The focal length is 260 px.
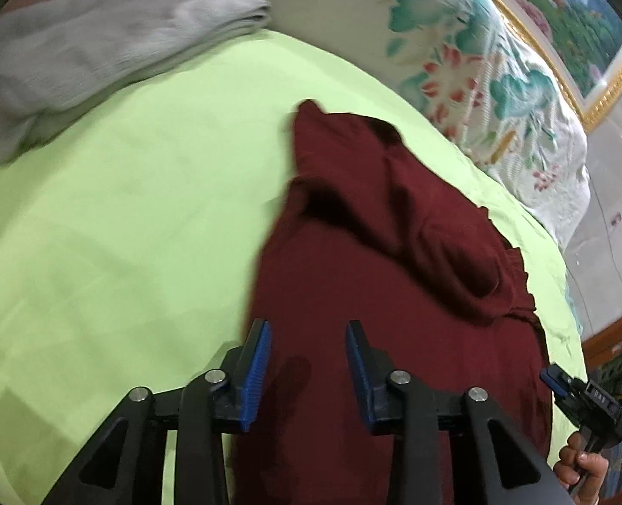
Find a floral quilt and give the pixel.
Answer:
[484,87]

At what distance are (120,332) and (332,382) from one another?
12.9 centimetres

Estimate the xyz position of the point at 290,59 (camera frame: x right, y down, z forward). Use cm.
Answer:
(-3.2, -31.5, 35.1)

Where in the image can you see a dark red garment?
(377, 271)

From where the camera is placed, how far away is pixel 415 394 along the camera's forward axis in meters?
0.065

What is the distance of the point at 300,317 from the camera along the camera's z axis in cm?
16.7

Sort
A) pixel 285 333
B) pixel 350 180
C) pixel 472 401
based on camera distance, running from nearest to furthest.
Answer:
pixel 472 401, pixel 285 333, pixel 350 180

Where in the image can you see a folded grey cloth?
[90, 57]

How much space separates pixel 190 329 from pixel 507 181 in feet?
2.685

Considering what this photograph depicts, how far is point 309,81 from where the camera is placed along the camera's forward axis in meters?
0.344

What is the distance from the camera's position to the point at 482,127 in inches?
19.48

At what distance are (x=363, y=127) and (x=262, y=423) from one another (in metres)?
0.355

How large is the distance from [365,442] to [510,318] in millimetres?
322

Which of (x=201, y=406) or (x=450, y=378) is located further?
(x=450, y=378)

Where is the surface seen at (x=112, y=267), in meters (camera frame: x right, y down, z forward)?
(-0.117, 0.008, 0.125)

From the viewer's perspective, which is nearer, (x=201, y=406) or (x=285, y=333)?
(x=201, y=406)

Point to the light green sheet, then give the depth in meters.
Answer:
[120, 228], 0.139 meters

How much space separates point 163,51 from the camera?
0.202 meters

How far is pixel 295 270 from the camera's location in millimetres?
182

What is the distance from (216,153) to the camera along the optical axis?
0.690ft

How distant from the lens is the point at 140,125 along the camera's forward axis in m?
0.184
